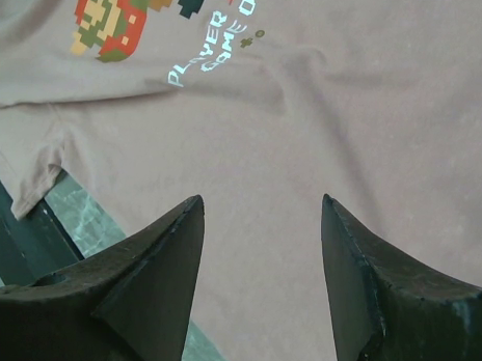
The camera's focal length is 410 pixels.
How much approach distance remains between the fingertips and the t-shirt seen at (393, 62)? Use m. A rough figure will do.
0.13 m
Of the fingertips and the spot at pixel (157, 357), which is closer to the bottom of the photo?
the spot at pixel (157, 357)
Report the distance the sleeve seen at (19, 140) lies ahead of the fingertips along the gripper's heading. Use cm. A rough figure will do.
22 cm
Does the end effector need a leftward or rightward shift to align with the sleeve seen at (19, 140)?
left
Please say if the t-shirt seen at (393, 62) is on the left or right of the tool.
right
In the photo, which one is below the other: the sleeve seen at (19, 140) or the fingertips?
the fingertips
